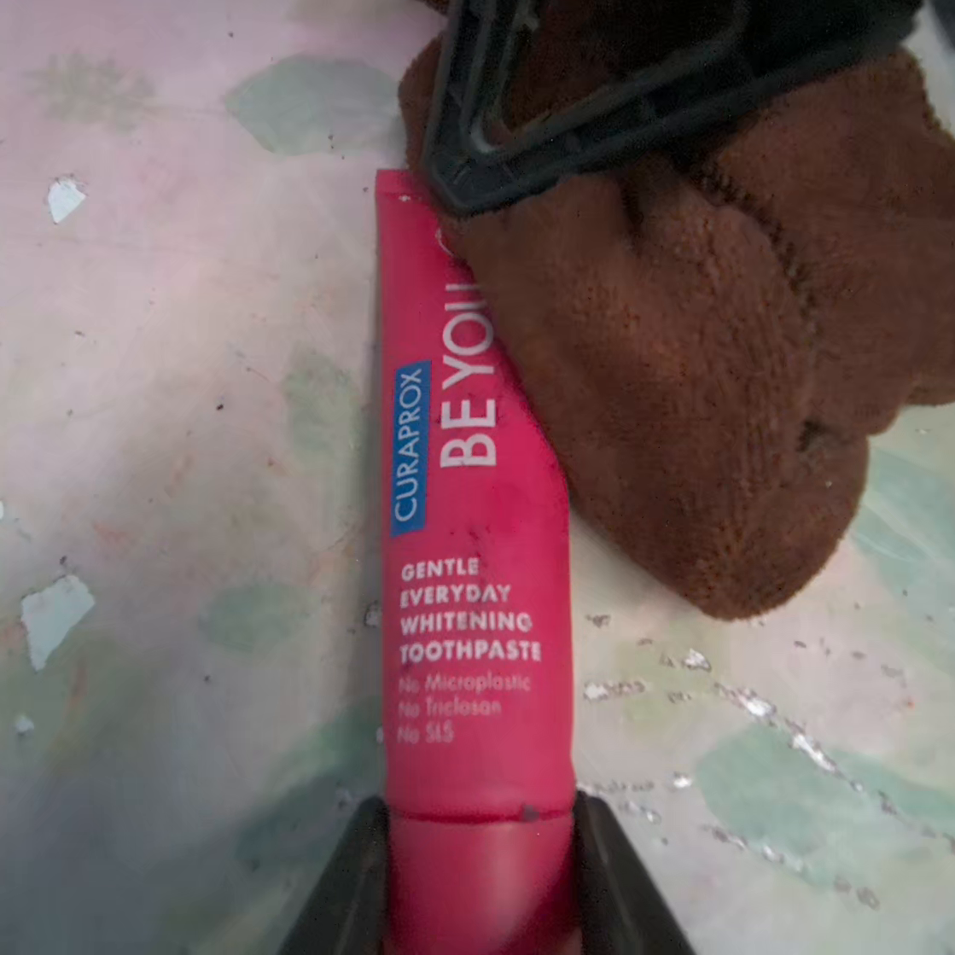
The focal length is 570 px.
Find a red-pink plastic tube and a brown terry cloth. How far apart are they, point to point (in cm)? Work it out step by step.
Red-pink plastic tube: at (478, 550), depth ~ 9.3 cm
Brown terry cloth: at (743, 329), depth ~ 8.6 cm
Gap in the image plane ~ 5.1 cm
Depth gap = 9.3 - 8.6 = 0.7 cm
Total distance = sqrt(gap in the image plane**2 + depth gap**2) = sqrt(5.1**2 + 0.7**2) = 5.1 cm
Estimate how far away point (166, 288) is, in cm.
12.8
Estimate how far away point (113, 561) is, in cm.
11.2
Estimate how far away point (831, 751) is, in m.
0.103
